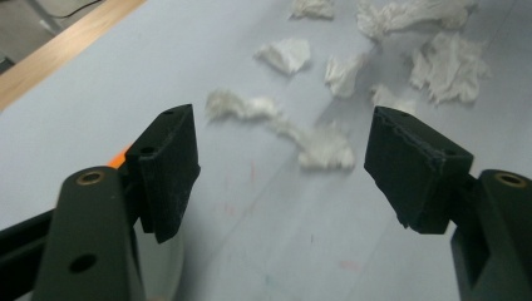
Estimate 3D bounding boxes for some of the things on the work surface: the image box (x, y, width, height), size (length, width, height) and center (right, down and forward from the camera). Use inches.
crumpled white tissue: [410, 33, 81, 71]; [2.5, 2.4, 1.3]; [6.4, -2.9, 9.4] in
crumpled white tissue: [206, 89, 74, 31]; [2.7, 0.8, 0.8]; [-0.9, -1.7, 10.0] in

